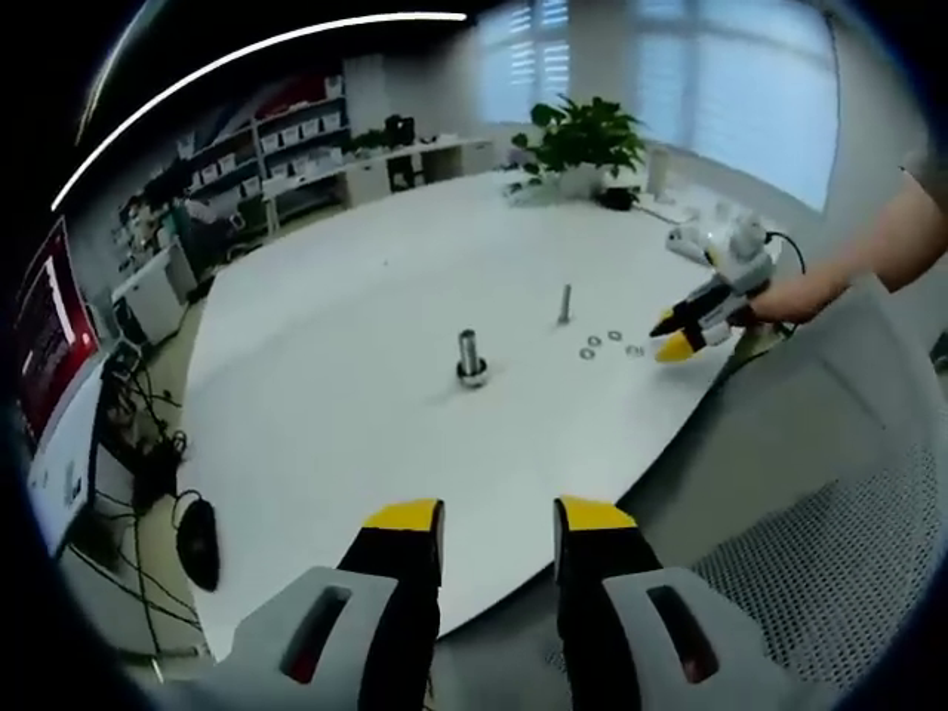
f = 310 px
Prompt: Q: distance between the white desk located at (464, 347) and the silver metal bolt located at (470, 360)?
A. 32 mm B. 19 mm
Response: B

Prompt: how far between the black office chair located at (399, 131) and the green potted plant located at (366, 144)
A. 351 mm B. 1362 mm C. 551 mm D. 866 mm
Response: C

